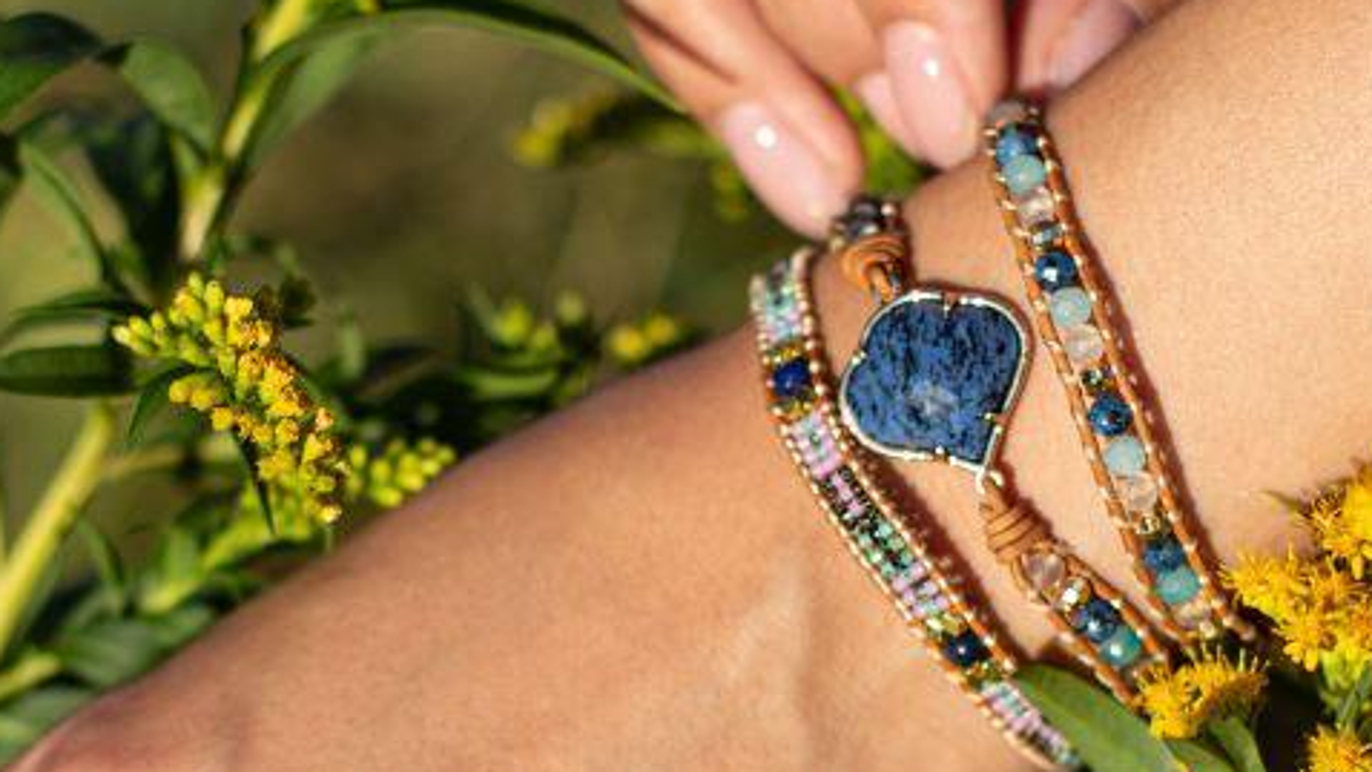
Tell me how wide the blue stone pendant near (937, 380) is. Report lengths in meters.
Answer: about 0.020 m
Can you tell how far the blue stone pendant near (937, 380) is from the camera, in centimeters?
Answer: about 34.4 cm
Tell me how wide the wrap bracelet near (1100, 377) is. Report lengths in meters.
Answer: about 0.008 m
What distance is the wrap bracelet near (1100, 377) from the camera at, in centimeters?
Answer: about 33.7 cm
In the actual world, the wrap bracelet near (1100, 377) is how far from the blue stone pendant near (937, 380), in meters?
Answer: about 0.018 m
